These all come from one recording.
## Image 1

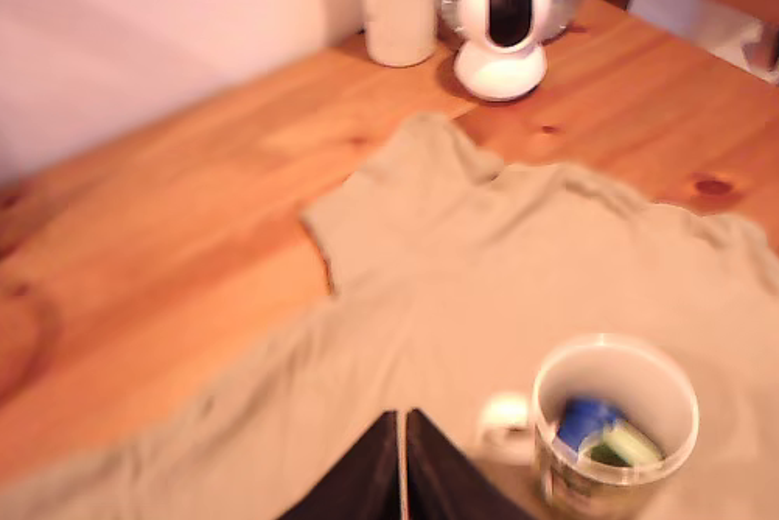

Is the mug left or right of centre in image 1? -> Right.
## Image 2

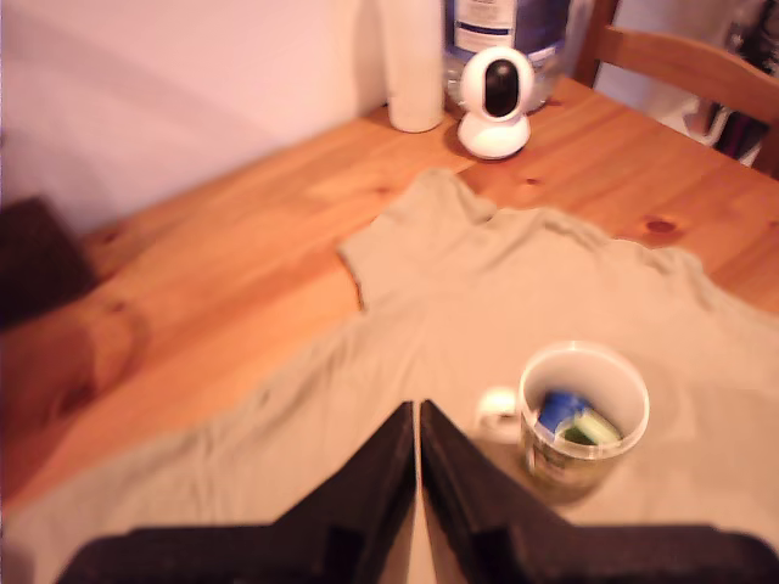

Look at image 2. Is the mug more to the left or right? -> Right.
